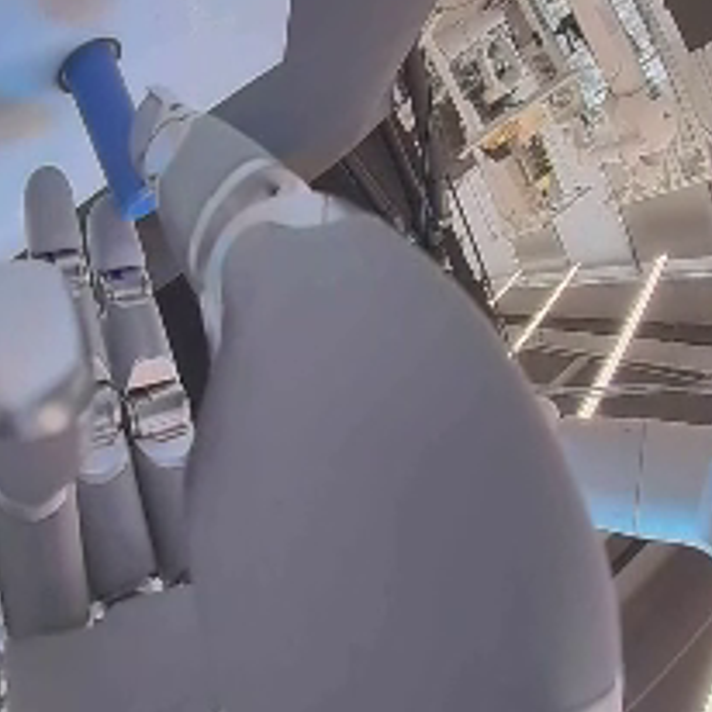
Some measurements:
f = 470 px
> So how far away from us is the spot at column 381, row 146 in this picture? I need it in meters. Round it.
0.73 meters
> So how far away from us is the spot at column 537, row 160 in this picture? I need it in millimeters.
3310 millimeters
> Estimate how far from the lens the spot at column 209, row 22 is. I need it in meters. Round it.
0.15 meters
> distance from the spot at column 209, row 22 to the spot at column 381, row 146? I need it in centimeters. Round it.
61 centimeters
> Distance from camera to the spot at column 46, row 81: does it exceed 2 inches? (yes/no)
yes
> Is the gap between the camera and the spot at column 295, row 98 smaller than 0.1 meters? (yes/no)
no
